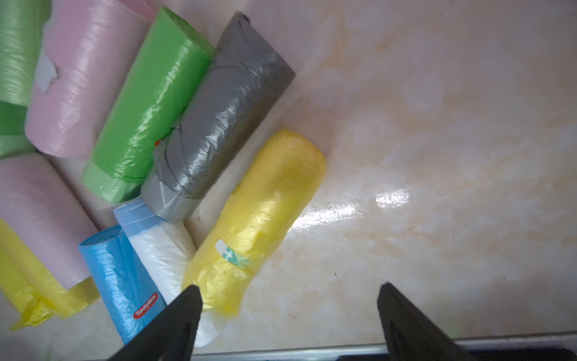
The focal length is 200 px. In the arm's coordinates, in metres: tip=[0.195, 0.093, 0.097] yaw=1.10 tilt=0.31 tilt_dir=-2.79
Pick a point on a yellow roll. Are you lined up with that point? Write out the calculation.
Yellow roll: pixel (265, 212)
Spot straight below the gripper: (310, 216)
Gap right in the picture ≈ -0.024 m
Gap up in the picture ≈ 0.020 m
Picture right, in the arm's axes = (cos(yaw), sin(yaw)) = (cos(1.10), sin(1.10)) = (0.454, 0.891)
Picture up, in the arm's axes = (-sin(yaw), cos(yaw)) = (-0.891, 0.454)
Move = gap right × picture right + gap up × picture up = -0.024 × (0.454, 0.891) + 0.020 × (-0.891, 0.454) = (-0.029, -0.012) m
Target = tip + move = (0.195, 0.093) + (-0.029, -0.012) = (0.166, 0.081) m
Distance to move = √((-0.029)² + (-0.012)²) = 0.031 m
Lined up (within 0.02 m)? 0.031 ≥ 0.02, so no
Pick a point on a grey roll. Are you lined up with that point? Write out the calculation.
Grey roll: pixel (218, 119)
Spot straight below the gripper: (310, 216)
Gap right in the picture ≈ -0.056 m
Gap up in the picture ≈ 0.076 m
Picture right, in the arm's axes = (cos(yaw), sin(yaw)) = (cos(1.10), sin(1.10)) = (0.454, 0.891)
Picture up, in the arm's axes = (-sin(yaw), cos(yaw)) = (-0.891, 0.454)
Move = gap right × picture right + gap up × picture up = -0.056 × (0.454, 0.891) + 0.076 × (-0.891, 0.454) = (-0.093, -0.015) m
Target = tip + move = (0.195, 0.093) + (-0.093, -0.015) = (0.102, 0.078) m
Distance to move = √((-0.093)² + (-0.015)²) = 0.094 m
Lined up (within 0.02 m)? 0.094 ≥ 0.02, so no
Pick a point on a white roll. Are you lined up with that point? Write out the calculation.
White roll: pixel (163, 247)
Spot straight below the gripper: (310, 216)
Gap right in the picture ≈ -0.123 m
Gap up in the picture ≈ -0.023 m
Picture right, in the arm's axes = (cos(yaw), sin(yaw)) = (cos(1.10), sin(1.10)) = (0.454, 0.891)
Picture up, in the arm's axes = (-sin(yaw), cos(yaw)) = (-0.891, 0.454)
Move = gap right × picture right + gap up × picture up = -0.123 × (0.454, 0.891) + (-0.023) × (-0.891, 0.454) = (-0.035, -0.120) m
Target = tip + move = (0.195, 0.093) + (-0.035, -0.120) = (0.160, -0.027) m
Distance to move = √((-0.035)² + (-0.120)²) = 0.125 m
Lined up (within 0.02 m)? 0.125 ≥ 0.02, so no
